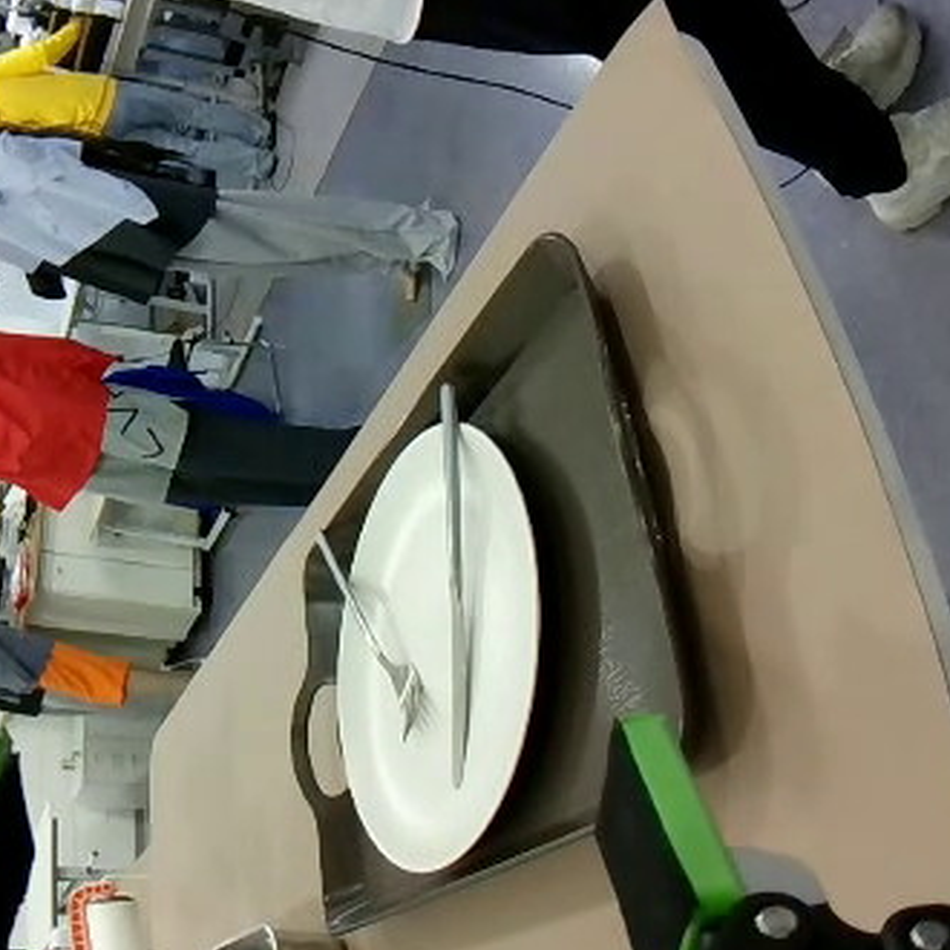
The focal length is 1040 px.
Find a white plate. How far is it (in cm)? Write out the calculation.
Pixel: (424, 821)
Edges: (437, 427), (437, 867)
Size in pixels = 867 - 427 = 440 px
Real size ≈ 25.5 cm
Distance = focal length × real size / size in pixels = 1040 × 25.5 / 440 = 60.3 cm
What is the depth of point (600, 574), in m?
0.474
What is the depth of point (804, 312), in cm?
37.6
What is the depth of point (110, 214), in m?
2.330
